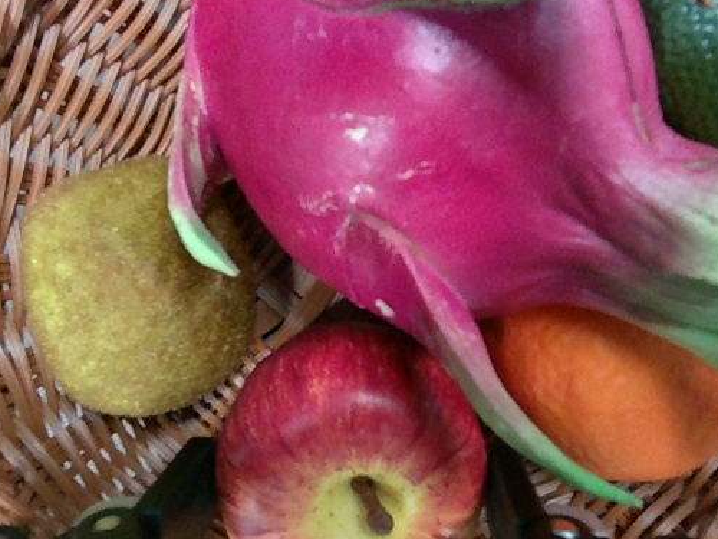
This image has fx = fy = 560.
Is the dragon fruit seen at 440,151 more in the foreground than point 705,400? yes
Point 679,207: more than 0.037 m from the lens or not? yes
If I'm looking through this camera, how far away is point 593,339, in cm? 13 cm
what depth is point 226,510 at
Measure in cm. 13 cm
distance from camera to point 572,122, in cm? 9 cm
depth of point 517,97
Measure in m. 0.09 m
